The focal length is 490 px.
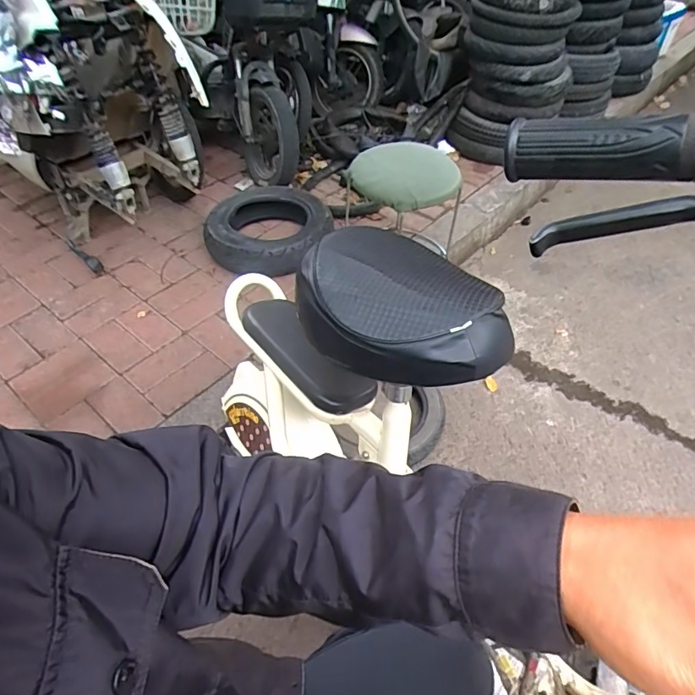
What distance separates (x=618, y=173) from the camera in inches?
10.94

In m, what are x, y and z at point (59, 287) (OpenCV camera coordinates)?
(-0.816, -0.171, 1.395)

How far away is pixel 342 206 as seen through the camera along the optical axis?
1668mm

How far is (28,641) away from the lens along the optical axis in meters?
0.199

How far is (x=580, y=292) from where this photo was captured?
5.382 feet

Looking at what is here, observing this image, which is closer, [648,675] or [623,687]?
[648,675]

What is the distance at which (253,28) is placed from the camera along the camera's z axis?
4.678ft

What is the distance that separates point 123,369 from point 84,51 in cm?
70.3

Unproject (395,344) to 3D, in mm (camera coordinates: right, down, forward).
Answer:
(54, -3, 557)

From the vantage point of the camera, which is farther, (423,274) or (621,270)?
(621,270)

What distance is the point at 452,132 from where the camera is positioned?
1953 mm

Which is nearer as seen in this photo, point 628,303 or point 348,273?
point 348,273

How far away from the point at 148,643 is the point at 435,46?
212.3 cm

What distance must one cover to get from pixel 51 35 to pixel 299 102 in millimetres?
1009

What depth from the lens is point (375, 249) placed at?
640mm

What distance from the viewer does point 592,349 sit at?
57.04 inches

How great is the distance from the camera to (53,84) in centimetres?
101.7

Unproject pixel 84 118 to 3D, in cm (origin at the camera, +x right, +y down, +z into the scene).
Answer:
(-57.2, -49.7, 107.0)

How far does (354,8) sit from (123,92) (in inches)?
52.67

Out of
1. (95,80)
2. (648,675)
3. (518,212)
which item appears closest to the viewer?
(648,675)

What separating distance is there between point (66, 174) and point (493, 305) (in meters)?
1.224

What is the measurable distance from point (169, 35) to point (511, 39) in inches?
47.53

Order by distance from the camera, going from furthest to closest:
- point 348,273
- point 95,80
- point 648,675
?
point 95,80, point 348,273, point 648,675
